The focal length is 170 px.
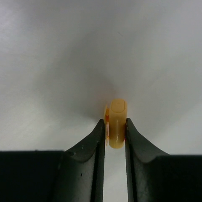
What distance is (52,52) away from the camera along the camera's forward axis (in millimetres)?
118

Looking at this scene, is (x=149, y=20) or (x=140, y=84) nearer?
(x=149, y=20)

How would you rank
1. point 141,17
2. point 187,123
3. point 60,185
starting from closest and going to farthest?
point 60,185 < point 141,17 < point 187,123

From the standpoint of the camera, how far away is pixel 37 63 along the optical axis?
119 millimetres

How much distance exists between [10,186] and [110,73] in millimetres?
114

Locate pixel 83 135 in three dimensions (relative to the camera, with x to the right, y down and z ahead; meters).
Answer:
(-0.017, 0.033, 0.157)

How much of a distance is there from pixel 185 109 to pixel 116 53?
11.1 cm

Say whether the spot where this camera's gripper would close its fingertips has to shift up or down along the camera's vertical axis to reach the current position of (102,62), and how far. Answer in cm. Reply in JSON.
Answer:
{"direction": "up", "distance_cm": 5.0}

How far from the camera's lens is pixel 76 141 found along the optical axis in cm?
15.8

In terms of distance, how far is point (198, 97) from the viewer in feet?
0.592

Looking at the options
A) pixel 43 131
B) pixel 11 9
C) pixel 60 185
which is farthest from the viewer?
pixel 43 131

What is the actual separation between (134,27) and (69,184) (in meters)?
0.119

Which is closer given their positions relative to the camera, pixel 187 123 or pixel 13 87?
pixel 13 87

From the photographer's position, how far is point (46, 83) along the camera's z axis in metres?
0.126

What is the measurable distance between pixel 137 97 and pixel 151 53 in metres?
0.043

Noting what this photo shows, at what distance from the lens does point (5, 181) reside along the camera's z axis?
33 mm

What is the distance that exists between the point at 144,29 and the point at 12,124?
0.419ft

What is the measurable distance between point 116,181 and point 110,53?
6.25 inches

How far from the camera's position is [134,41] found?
0.427 feet

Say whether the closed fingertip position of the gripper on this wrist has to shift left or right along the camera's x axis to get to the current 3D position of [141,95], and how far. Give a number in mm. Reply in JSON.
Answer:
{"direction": "right", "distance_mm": 27}

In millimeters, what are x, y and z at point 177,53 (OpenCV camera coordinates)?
(71, -44, 146)

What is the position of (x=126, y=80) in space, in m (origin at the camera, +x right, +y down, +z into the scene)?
(0.022, -0.018, 0.144)

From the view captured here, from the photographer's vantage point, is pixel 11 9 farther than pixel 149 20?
No

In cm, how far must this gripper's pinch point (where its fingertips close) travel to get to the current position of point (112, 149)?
4.4

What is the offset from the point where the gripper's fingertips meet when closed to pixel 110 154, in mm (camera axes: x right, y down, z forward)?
(-2, 39, 31)

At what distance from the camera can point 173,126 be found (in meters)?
0.190

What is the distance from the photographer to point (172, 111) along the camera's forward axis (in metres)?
0.178
